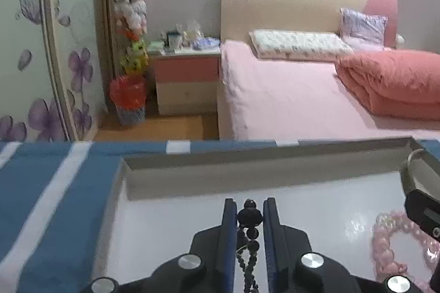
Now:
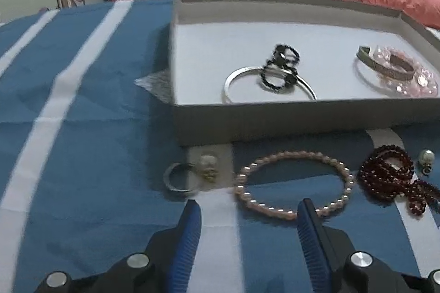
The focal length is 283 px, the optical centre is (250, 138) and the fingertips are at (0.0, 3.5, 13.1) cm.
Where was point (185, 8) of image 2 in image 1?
[136, 176]
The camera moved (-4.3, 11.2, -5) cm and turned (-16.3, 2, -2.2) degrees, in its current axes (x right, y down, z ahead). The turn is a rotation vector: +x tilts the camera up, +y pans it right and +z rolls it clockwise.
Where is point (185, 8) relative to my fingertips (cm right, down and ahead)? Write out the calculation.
Match in image 1: (136, 176)
Lens distortion: too large to triangulate
Depth by eye: about 29.3 cm
Right of the camera: about -7.4 cm
Down from the camera: about -15.0 cm
From the fingertips = (right, down, depth) - fingertips = (-7.4, -15.0, 29.3) - (0.0, 3.5, 13.1) = (-7.4, -18.5, 16.2) cm
Would closing now pinch that exact spot? no
